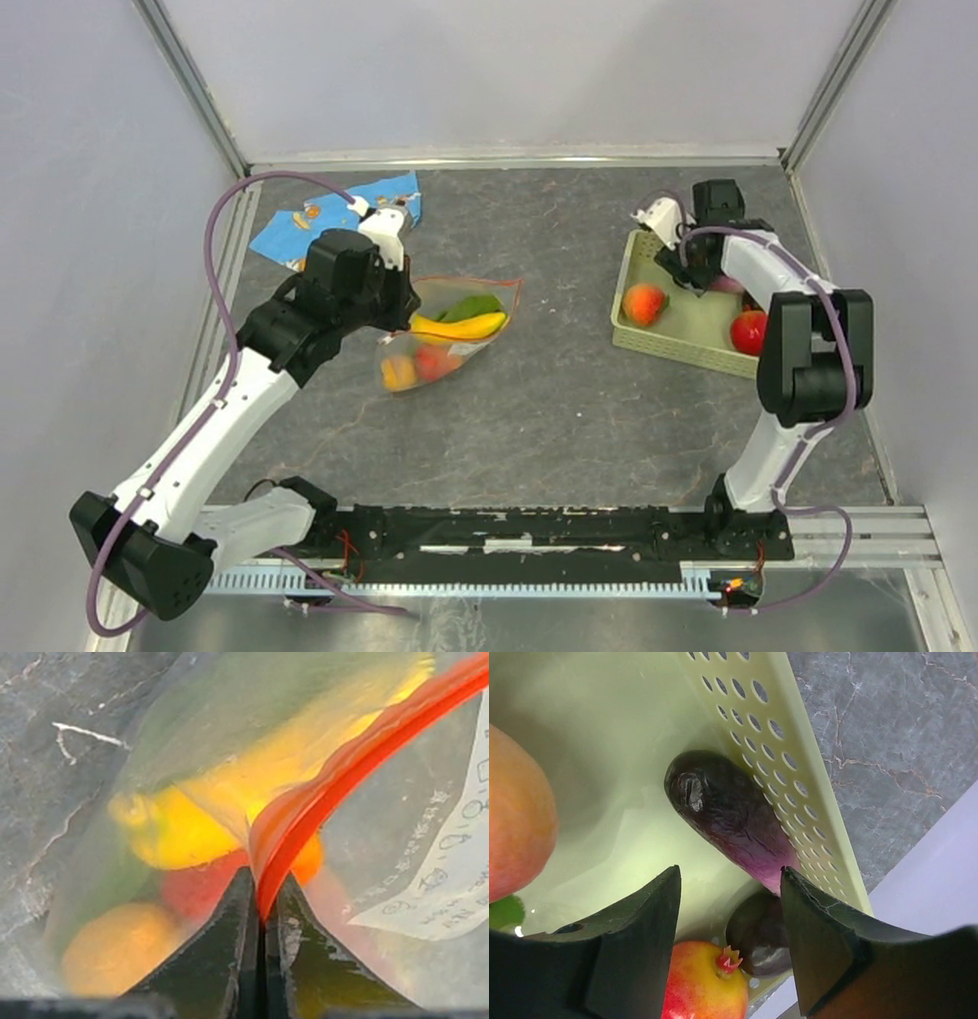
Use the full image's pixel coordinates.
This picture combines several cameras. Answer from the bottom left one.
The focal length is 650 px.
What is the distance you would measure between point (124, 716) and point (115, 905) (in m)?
0.105

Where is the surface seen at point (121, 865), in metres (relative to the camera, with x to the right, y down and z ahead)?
(-0.066, 0.016, 0.354)

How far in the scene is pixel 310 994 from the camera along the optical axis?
3.15 inches

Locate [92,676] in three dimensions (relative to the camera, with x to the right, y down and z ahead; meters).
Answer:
(-0.085, -0.089, 0.361)

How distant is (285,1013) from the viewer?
0.242 ft

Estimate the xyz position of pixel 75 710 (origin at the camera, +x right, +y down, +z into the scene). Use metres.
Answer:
(-0.094, -0.069, 0.360)

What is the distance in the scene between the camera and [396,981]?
0.383 meters

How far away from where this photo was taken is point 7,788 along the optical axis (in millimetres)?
355

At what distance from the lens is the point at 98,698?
361mm

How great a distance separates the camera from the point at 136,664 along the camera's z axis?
36.4 centimetres

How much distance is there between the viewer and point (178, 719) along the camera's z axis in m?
0.359

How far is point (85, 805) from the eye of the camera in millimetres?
360

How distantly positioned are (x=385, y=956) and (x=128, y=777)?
0.181 meters

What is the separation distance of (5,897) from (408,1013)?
350 mm

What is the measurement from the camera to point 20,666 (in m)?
0.356
